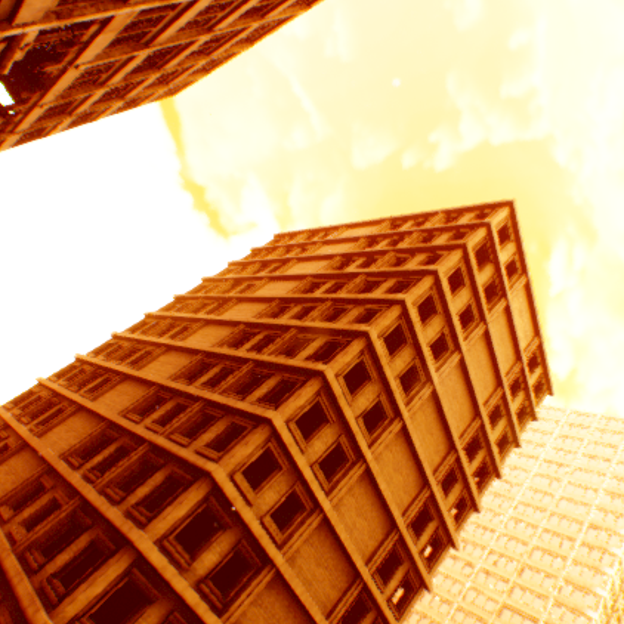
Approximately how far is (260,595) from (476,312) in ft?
61.7

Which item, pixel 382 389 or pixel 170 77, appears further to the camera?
pixel 170 77

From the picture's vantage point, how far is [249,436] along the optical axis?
18026 millimetres

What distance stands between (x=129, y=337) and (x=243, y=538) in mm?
22555

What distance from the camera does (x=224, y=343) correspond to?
92.2 ft

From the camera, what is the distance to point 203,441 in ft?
63.5

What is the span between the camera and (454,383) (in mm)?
26456

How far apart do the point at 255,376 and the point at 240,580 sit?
8856mm

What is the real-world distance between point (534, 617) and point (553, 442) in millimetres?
29210

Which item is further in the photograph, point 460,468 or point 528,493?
point 528,493

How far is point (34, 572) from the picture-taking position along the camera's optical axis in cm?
1624

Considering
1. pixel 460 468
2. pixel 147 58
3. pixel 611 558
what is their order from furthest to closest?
1. pixel 611 558
2. pixel 460 468
3. pixel 147 58

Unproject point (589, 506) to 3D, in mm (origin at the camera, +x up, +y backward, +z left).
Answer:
(-27050, -59203, -38434)

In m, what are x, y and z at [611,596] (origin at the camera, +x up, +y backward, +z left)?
(-34.95, -51.03, -36.66)

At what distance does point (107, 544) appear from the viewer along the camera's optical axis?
15.8 m

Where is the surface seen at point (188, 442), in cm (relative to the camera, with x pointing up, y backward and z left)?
(-544, -1948, 489)

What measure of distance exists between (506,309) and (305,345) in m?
14.6

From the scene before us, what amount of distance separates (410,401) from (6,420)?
24.5m

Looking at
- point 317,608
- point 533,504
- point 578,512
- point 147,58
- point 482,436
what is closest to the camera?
point 317,608

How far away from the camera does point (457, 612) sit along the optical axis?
54.7 meters

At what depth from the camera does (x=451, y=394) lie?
1035 inches

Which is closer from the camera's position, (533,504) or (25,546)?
(25,546)

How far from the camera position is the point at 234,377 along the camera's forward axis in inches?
908
